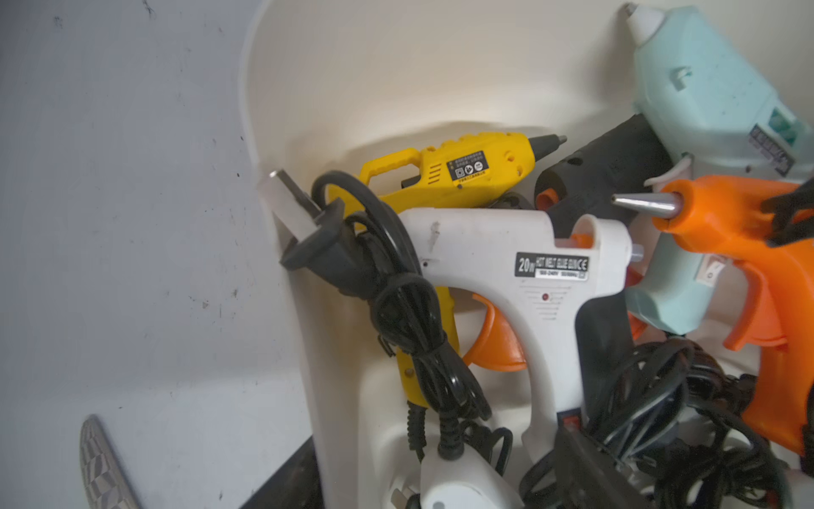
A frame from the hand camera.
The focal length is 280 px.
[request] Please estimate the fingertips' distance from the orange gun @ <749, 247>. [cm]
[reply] The orange gun @ <749, 247> is 11.9 centimeters away.
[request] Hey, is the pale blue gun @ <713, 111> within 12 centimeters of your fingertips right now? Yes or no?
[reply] No.
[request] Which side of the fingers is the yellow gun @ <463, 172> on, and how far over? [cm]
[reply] 1.7 centimeters to the right.
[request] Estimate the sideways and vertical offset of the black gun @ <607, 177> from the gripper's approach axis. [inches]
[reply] To center the black gun @ <607, 177> on the tool axis, the gripper moves 3.0 inches to the right and 2.6 inches up.
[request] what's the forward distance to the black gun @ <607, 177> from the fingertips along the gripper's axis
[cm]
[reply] About 5.8 centimeters along the axis.
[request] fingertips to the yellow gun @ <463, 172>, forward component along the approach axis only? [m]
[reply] 0.059 meters.
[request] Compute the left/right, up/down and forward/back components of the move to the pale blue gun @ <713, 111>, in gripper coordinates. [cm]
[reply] Move 11.2 centimeters to the right, 8.8 centimeters up and 6.1 centimeters forward.
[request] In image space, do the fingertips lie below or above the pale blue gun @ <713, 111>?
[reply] In the frame, the fingertips are below the pale blue gun @ <713, 111>.
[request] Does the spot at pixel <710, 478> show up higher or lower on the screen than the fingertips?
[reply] In the picture, the spot at pixel <710, 478> appears lower than the fingertips.
